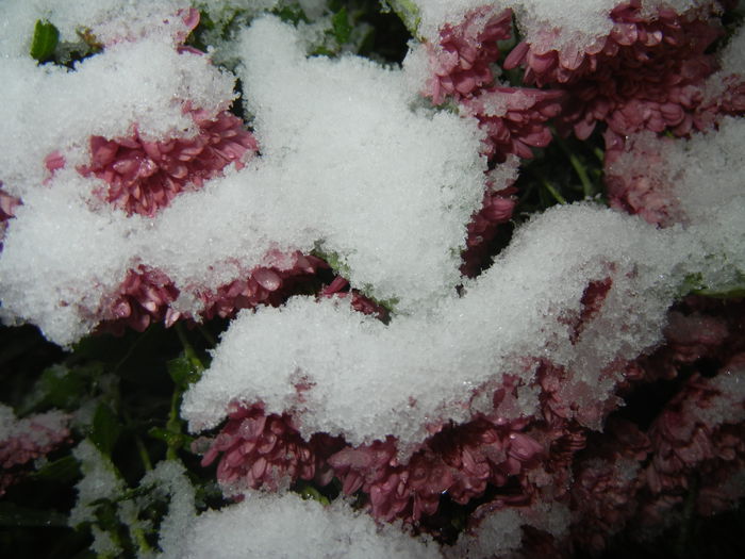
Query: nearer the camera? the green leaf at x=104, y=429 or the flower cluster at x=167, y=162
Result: the flower cluster
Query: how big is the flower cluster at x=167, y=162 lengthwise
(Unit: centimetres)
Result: 4.5 centimetres
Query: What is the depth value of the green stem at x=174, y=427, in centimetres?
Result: 21.6 centimetres
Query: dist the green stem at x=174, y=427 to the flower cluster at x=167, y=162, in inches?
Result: 3.3 inches
